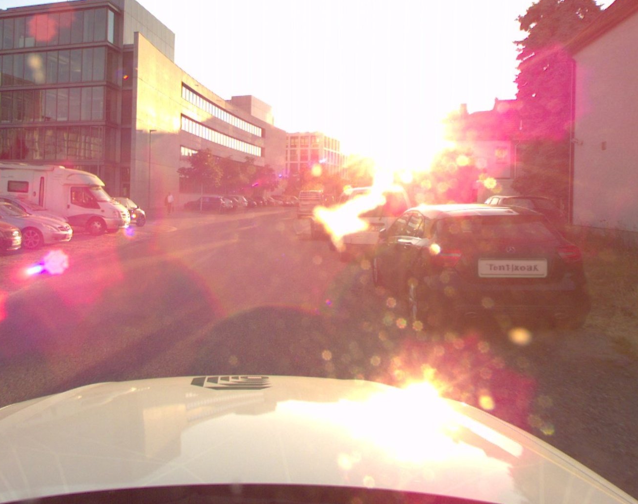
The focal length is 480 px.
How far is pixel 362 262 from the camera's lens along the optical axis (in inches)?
481

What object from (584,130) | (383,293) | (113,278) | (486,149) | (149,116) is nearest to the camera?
(383,293)

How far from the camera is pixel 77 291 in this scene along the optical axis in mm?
7442

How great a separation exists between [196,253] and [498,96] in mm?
34382

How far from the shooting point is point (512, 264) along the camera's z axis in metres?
5.58

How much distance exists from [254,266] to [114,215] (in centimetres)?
940

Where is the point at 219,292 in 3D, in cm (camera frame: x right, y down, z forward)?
(-169, 66, 779)

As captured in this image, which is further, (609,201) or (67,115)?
(67,115)

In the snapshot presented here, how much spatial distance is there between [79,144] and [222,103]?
29.2m

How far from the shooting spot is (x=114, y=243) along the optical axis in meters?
15.6

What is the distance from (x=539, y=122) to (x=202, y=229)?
14.9 metres

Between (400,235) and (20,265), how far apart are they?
8.38m

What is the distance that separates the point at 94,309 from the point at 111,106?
39.4 metres

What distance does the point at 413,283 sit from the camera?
5.87 meters

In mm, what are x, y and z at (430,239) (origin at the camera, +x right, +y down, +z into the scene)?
(1153, -155, 5649)

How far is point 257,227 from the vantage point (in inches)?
1000

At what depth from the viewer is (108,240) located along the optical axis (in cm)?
1642

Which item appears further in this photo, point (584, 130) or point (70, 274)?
point (584, 130)

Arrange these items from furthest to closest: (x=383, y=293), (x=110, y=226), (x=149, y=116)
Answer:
(x=149, y=116) > (x=110, y=226) > (x=383, y=293)

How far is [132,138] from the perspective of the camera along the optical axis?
37059 mm

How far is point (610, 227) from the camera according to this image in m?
14.5

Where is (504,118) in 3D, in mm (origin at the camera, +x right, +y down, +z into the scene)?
(13498, -10123, 38758)

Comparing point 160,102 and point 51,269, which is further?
point 160,102
